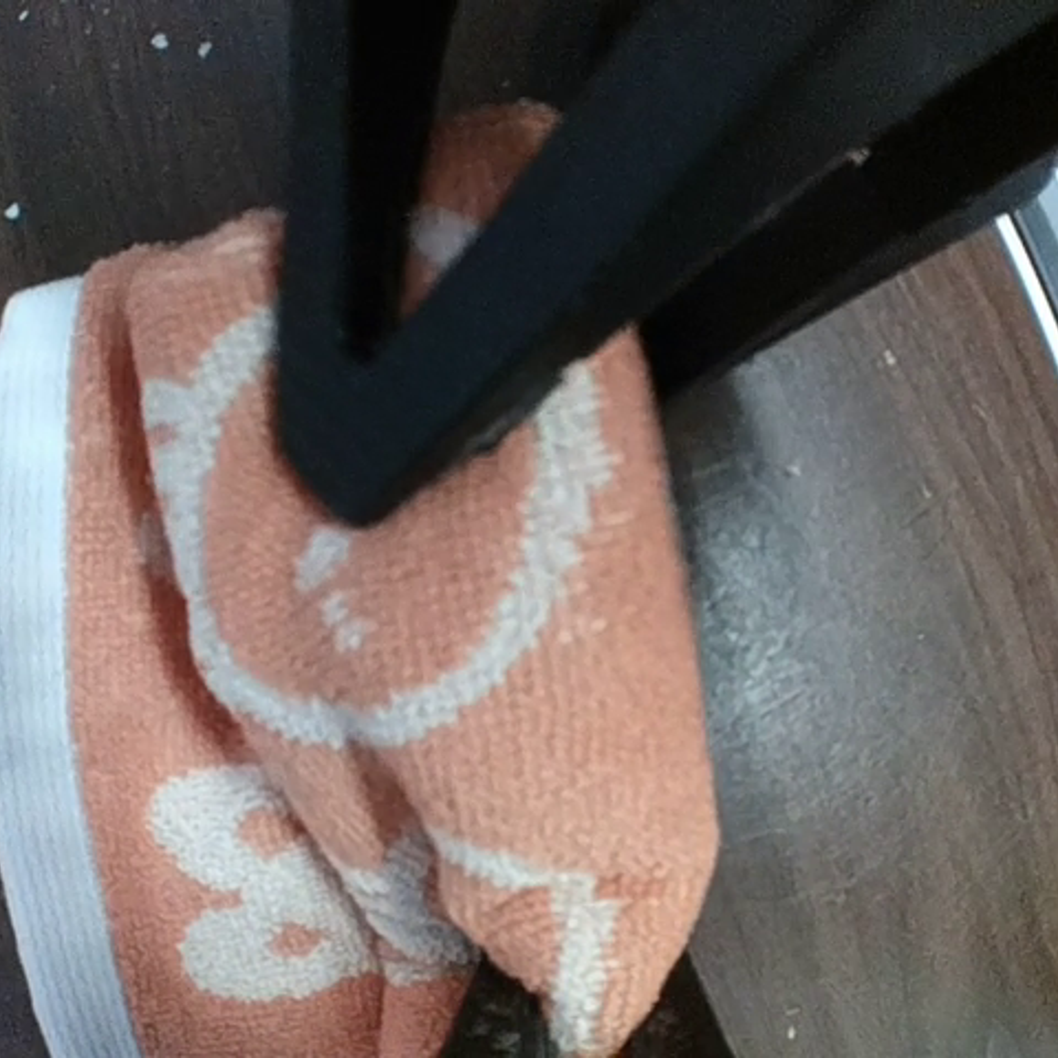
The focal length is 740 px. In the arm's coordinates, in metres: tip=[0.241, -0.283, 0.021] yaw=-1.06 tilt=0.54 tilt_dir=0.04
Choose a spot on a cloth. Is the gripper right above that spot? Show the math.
Cloth: pixel (307, 761)
Spot straight below the gripper: (553, 881)
Error right in the picture ≈ -0.033 m
Error up in the picture ≈ 0.030 m
Picture right, in the arm's axes = (cos(yaw), sin(yaw)) = (cos(-1.06), sin(-1.06)) = (0.489, -0.872)
Picture up, in the arm's axes = (-sin(yaw), cos(yaw)) = (0.872, 0.489)
Move = error right × picture right + error up × picture up = -0.033 × (0.489, -0.872) + 0.030 × (0.872, 0.489) = (0.010, 0.043) m
New position = tip + move = (0.241, -0.283) + (0.010, 0.043) = (0.251, -0.240) m
Length of the move = √(0.010² + 0.043²) = 0.044 m
Lined up (within 0.02 m)? 0.044 ≥ 0.02, so no
